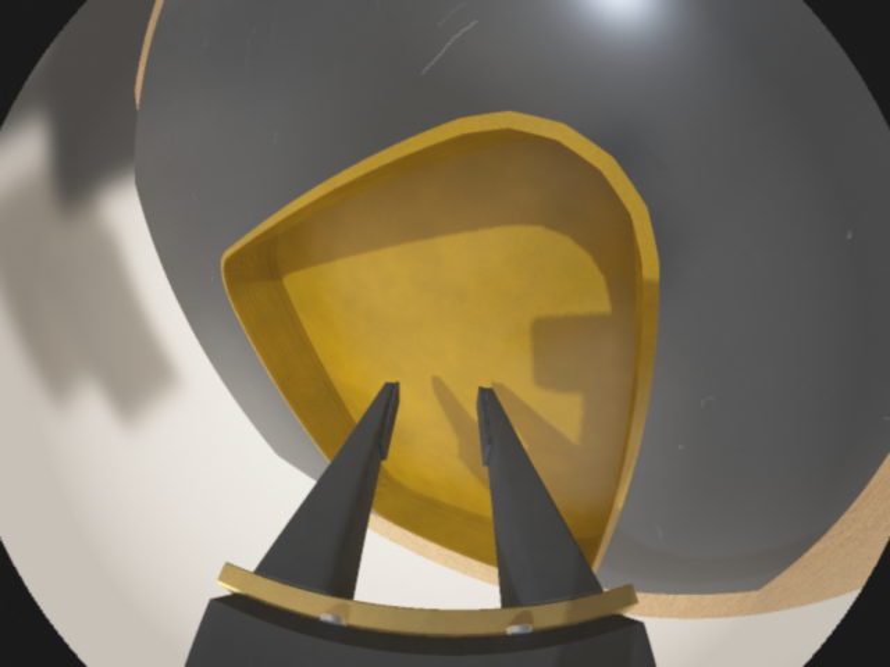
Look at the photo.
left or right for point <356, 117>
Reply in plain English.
That's left.
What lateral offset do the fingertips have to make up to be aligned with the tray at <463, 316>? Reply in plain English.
Probably 10 mm to the right.
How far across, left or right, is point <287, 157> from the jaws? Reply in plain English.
For point <287, 157>: 88 mm to the left.
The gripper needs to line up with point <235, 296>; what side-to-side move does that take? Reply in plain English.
137 mm to the left.
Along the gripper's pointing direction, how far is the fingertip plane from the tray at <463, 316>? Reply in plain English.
21 mm forward.
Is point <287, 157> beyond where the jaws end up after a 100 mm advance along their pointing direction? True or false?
False
